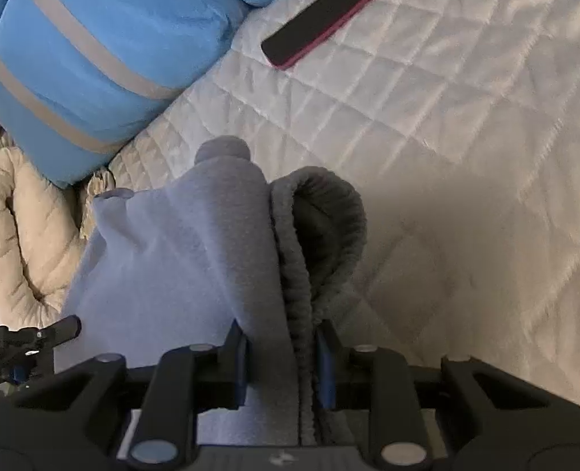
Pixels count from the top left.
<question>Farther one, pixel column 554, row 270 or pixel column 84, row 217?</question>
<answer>pixel column 84, row 217</answer>
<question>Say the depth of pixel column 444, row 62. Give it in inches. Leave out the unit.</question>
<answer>9.4</answer>
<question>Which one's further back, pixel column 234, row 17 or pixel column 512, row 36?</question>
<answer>pixel column 234, row 17</answer>
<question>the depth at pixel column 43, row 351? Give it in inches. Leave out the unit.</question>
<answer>13.8</answer>
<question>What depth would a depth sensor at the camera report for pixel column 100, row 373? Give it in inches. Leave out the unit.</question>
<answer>3.0</answer>
